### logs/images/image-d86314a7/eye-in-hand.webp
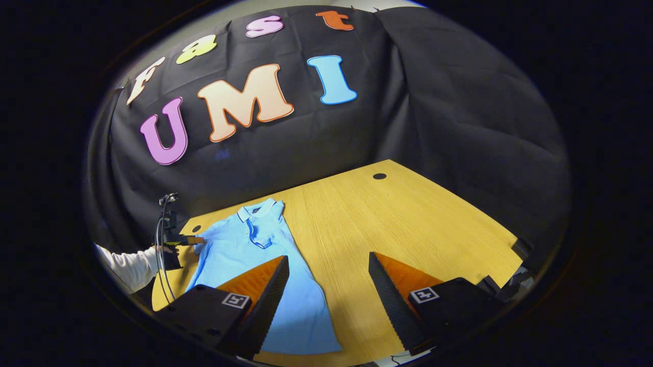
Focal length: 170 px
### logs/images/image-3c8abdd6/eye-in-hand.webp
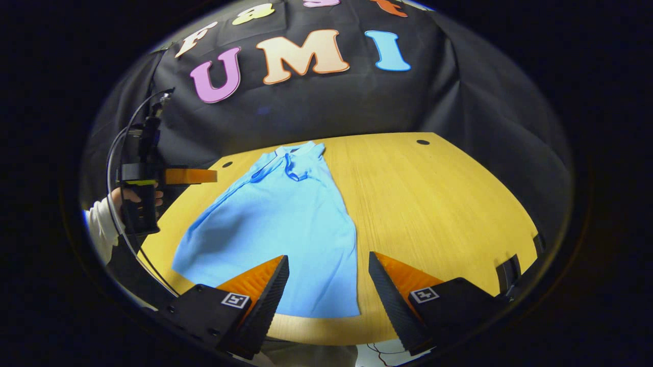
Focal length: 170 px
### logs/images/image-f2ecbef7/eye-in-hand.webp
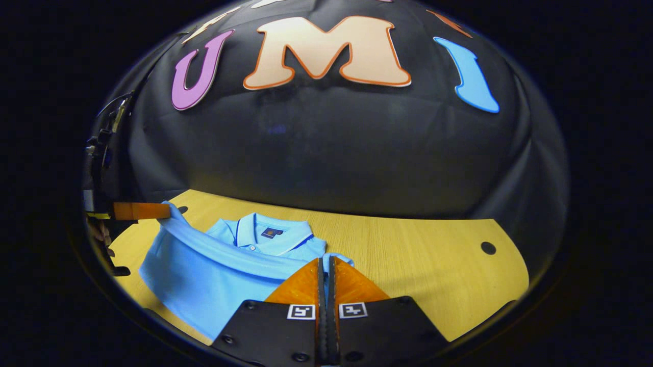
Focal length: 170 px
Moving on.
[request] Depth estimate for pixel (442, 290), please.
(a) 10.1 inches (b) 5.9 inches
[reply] b
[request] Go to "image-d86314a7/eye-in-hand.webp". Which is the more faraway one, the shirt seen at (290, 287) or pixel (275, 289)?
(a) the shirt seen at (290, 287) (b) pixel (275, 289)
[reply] a
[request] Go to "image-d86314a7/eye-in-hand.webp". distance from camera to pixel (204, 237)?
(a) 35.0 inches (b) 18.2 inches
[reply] b
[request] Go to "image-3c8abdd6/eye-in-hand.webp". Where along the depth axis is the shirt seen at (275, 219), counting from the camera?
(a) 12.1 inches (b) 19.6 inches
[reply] a
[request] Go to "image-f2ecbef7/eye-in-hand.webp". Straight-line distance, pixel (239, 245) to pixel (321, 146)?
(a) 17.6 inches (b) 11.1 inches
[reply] b
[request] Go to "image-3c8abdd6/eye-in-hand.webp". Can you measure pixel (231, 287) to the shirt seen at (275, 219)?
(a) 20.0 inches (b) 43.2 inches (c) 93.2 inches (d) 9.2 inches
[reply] d
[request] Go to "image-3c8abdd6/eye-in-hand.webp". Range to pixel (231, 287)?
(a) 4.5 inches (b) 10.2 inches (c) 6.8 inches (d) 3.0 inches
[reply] d
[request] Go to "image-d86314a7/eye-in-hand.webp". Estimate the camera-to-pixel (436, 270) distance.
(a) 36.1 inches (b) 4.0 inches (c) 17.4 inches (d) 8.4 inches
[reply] d
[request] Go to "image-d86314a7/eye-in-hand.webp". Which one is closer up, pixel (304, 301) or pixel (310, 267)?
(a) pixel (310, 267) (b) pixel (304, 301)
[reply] b
